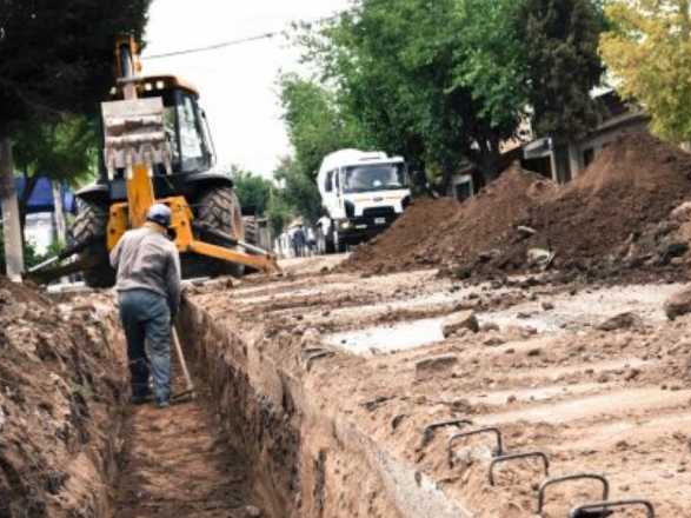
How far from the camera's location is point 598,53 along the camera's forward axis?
978 inches

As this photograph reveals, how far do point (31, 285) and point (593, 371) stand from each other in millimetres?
10142

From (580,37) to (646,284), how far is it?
20.4 metres

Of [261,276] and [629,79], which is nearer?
[261,276]

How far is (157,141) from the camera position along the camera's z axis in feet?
41.9

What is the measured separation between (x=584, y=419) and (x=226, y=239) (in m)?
11.7

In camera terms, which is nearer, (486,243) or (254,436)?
(254,436)

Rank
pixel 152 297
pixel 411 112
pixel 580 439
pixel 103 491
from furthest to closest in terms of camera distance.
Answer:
pixel 411 112, pixel 152 297, pixel 103 491, pixel 580 439

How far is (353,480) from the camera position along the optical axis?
4.23 metres

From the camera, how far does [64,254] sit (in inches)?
618

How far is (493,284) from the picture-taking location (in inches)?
419

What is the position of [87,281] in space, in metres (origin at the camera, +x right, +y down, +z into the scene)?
(-3.93, 0.35, 16.99)

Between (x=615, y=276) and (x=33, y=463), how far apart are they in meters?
6.23

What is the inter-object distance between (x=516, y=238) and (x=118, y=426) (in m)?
6.06

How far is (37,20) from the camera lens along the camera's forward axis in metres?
16.4

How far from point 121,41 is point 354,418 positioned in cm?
1092

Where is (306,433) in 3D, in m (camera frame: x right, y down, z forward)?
(-0.18, 0.83, 5.33)

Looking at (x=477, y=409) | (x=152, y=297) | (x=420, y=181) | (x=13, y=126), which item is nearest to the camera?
(x=477, y=409)

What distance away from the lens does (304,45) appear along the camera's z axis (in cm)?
3539

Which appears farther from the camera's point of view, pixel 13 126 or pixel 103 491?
pixel 13 126

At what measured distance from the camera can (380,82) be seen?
106 ft

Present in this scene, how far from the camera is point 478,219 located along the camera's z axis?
53.0ft

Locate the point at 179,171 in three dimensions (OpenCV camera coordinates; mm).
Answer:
(-2315, -1224, 15598)
